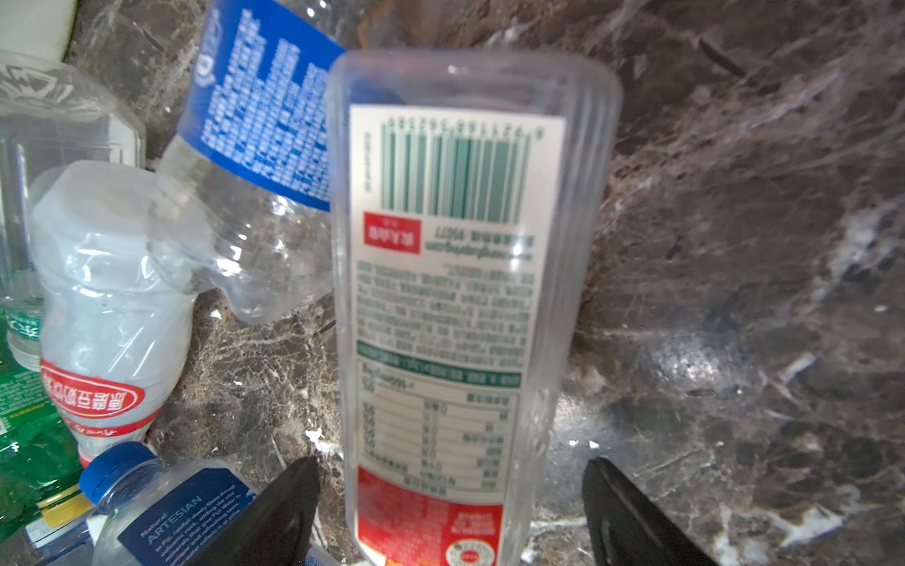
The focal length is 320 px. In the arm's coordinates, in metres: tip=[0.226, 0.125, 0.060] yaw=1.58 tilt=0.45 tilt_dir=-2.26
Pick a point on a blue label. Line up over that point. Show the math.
Blue label: at (252, 122)
Going straight down, the gripper lands at: (445, 475)
Gap right in the picture ≈ -0.050 m
Gap up in the picture ≈ 0.093 m
Picture right, in the arm's axes = (cos(yaw), sin(yaw)) = (cos(1.58), sin(1.58)) = (-0.009, 1.000)
Picture up, in the arm's axes = (-sin(yaw), cos(yaw)) = (-1.000, -0.009)
Move = gap right × picture right + gap up × picture up = -0.050 × (-0.009, 1.000) + 0.093 × (-1.000, -0.009) = (-0.093, -0.051) m
Target = tip + move = (0.226, 0.125) + (-0.093, -0.051) = (0.133, 0.074) m
Length of the move = √((-0.093)² + (-0.051)²) = 0.106 m
Lined up to begin with (within 0.02 m)? 0.106 ≥ 0.02, so no
